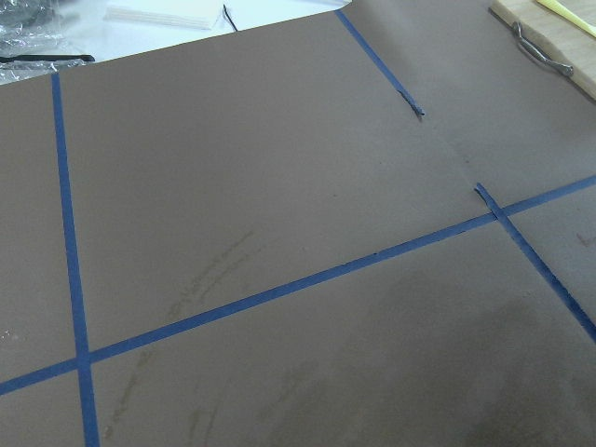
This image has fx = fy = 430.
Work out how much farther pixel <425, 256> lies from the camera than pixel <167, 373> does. approx. 5.8 centimeters
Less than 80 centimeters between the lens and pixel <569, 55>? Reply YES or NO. YES
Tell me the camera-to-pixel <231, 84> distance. approx. 54.7 centimeters
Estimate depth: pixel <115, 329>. approx. 37.0 centimeters
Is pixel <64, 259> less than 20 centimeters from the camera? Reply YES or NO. NO
